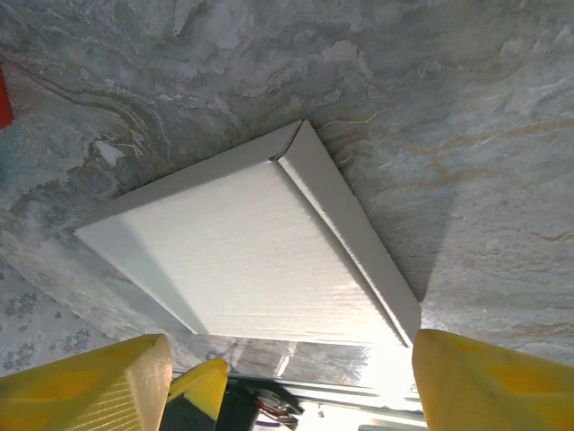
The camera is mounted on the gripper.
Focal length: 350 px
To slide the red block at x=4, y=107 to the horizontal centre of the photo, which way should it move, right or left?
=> Right.
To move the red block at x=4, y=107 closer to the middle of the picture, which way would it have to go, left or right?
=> Right.
